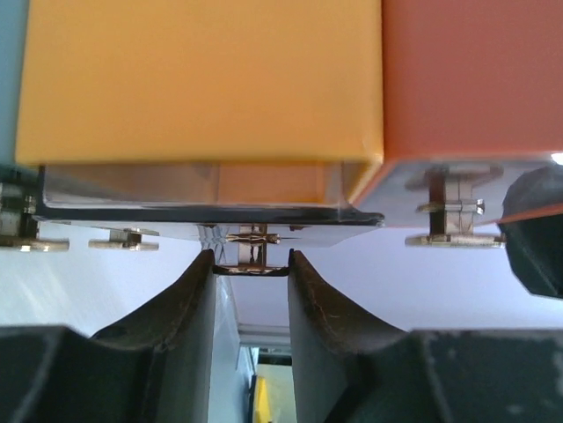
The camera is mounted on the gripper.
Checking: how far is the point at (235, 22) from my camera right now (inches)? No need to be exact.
about 3 in
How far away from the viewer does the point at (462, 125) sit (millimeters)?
about 66 mm
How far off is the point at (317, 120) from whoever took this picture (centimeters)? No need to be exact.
about 7 cm
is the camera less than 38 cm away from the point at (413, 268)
no
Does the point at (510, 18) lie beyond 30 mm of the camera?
yes
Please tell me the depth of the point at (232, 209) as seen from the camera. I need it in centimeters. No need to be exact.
about 9 cm
